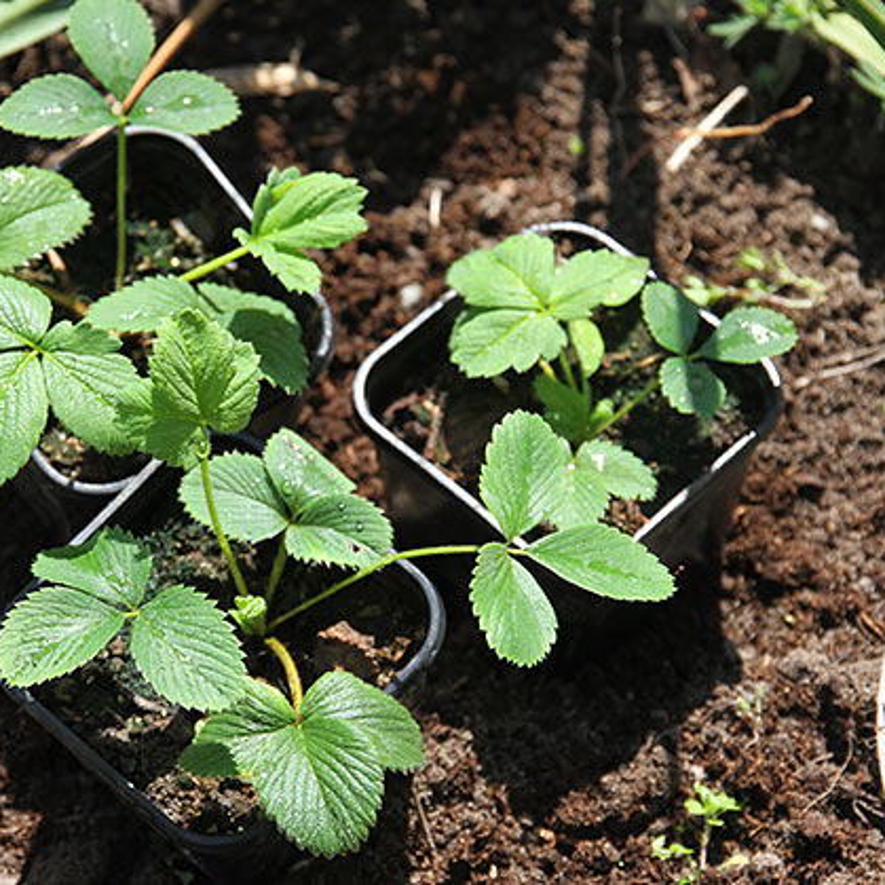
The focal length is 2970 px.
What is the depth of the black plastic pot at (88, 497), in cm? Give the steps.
Edges: (77, 141), (74, 537)
Physical size ≈ 11.7 cm
Apparent size = √((77 − 74)² + (537 − 141)²) = 396 px
Distance from the camera = focal length × physical size / apparent size = 2970 × 11.7 / 396 = 87.8 cm
